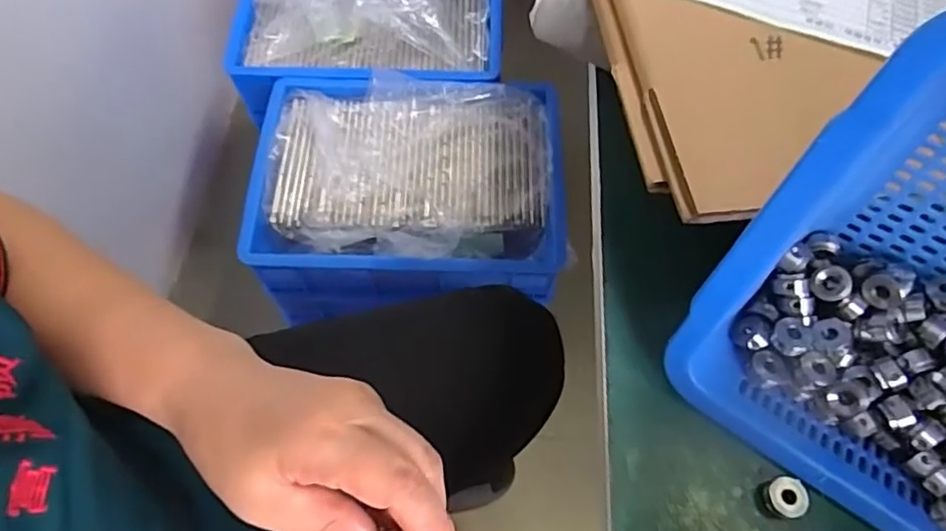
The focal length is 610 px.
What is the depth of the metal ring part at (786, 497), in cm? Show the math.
Opposite edges: (762, 497), (809, 497)
True span ≈ 2.4 cm
Span in pixels = 809 - 762 = 47 px
Depth = focal length × true span / span in pixels = 610 × 2.4 / 47 = 31.1 cm
